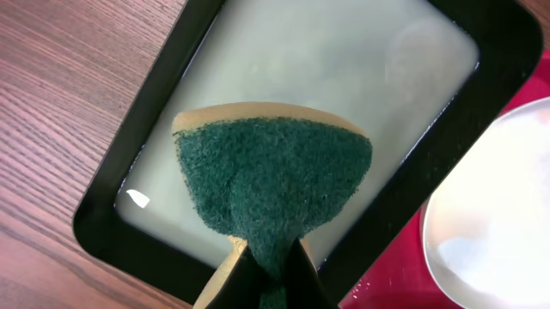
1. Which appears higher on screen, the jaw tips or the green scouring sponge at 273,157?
In the image, the green scouring sponge at 273,157 appears higher than the jaw tips.
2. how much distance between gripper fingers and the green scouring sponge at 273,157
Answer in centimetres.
That's about 4.0 centimetres.
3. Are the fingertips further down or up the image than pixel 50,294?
The fingertips are further up in the image.
